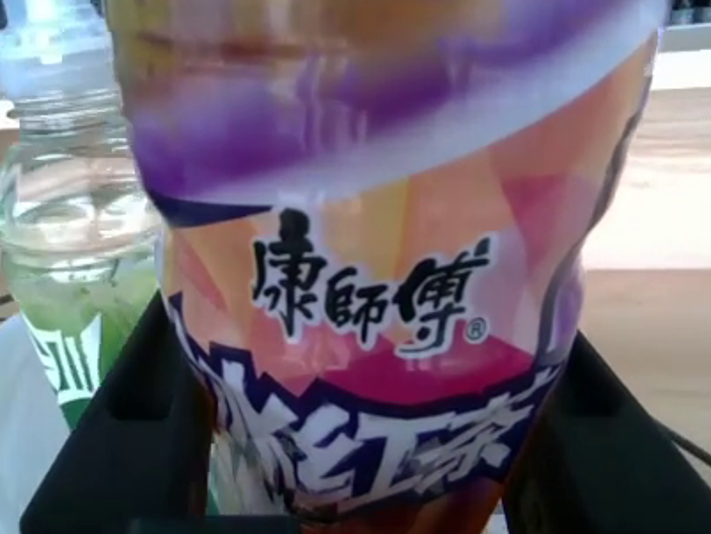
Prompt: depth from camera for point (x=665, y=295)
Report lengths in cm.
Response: Maybe 45 centimetres.

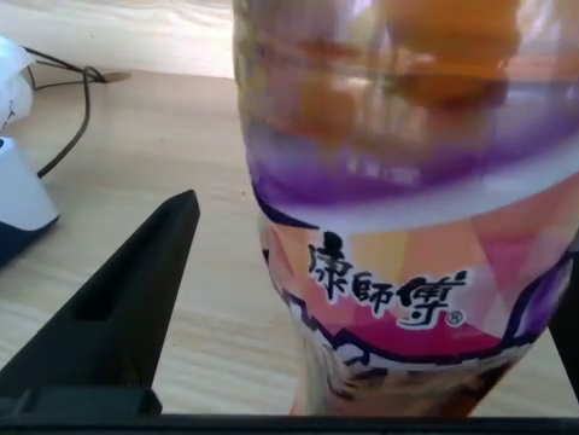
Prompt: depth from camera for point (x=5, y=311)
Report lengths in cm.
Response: Maybe 24 centimetres.

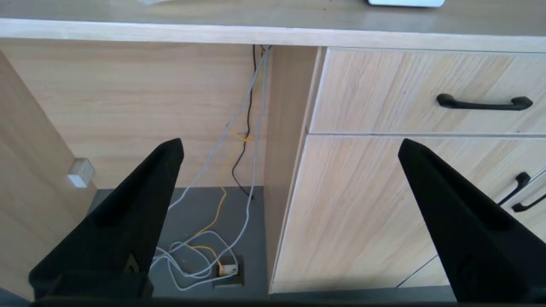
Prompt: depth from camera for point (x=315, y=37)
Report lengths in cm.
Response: Maybe 32 centimetres.

